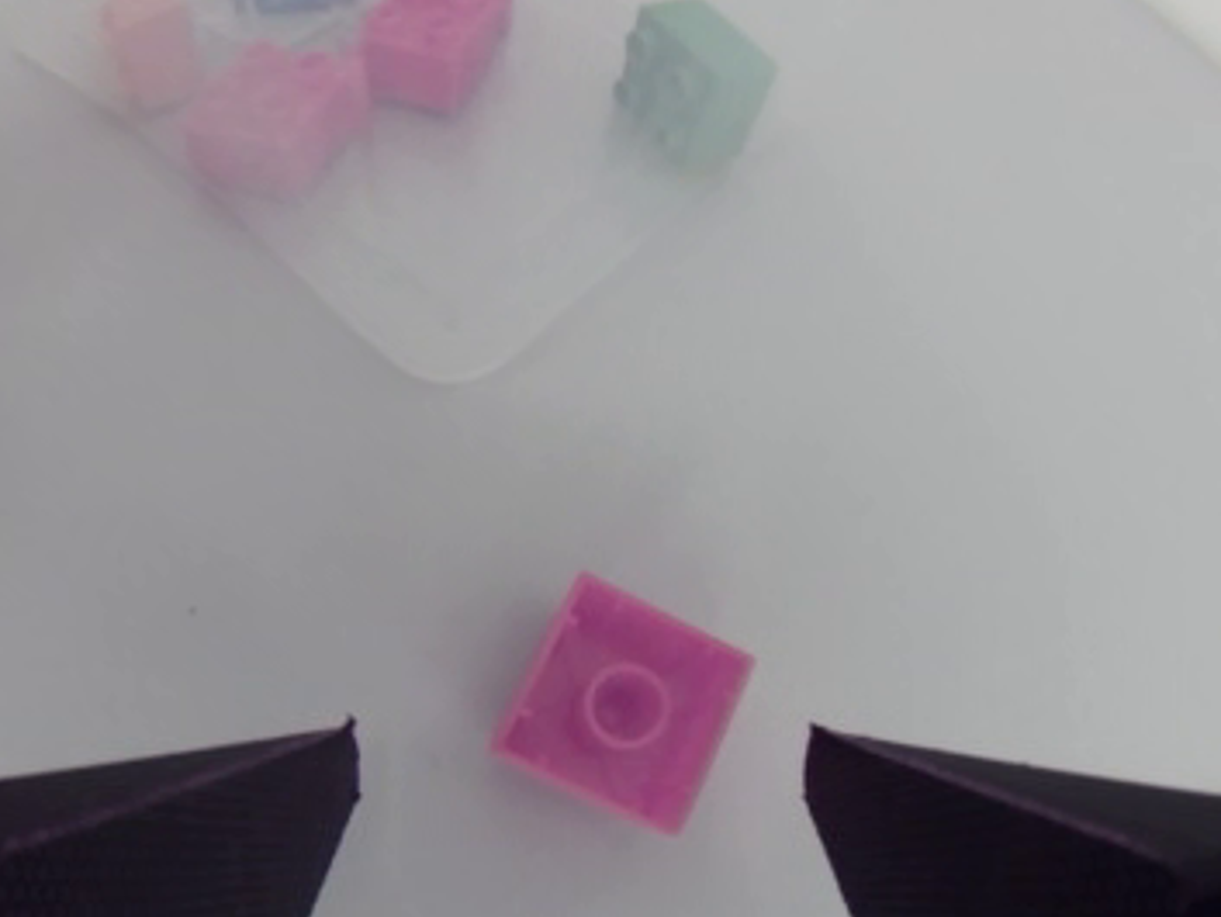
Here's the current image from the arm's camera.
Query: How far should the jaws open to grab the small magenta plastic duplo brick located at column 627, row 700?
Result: Approx. 1.2 in
